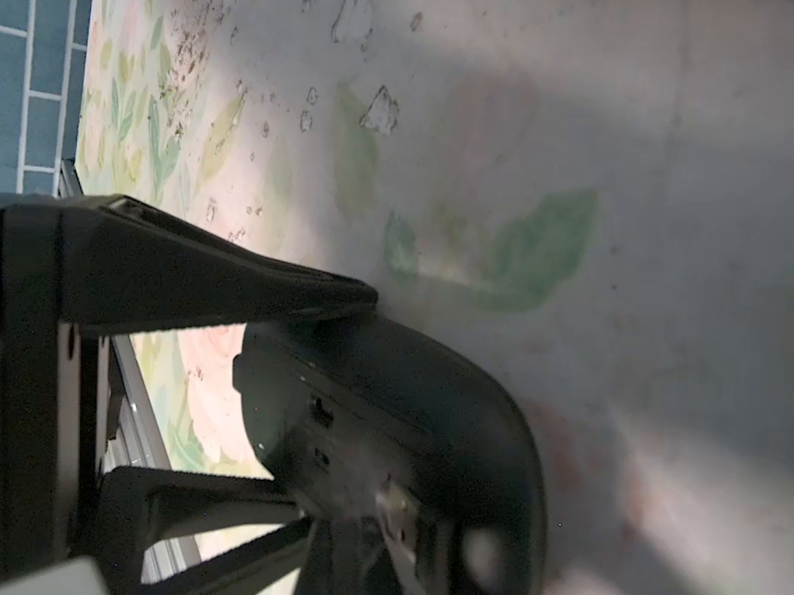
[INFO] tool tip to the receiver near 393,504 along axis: 0.015 meters
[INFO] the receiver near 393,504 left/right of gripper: Right
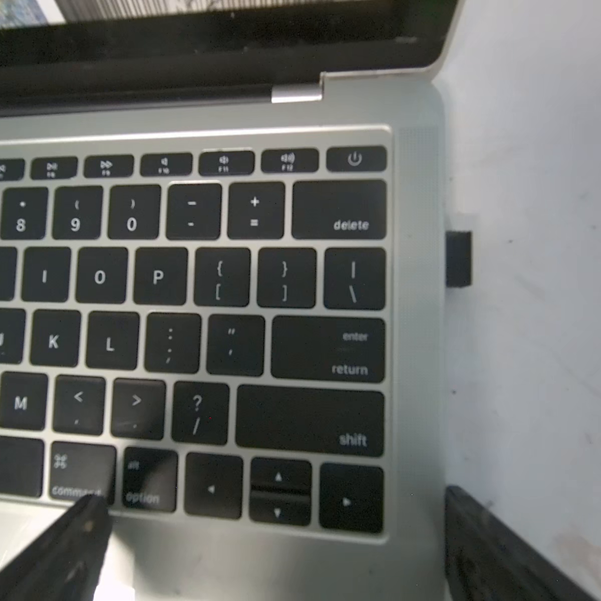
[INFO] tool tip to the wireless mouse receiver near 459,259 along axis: 0.032 meters
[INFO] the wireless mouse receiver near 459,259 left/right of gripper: Right
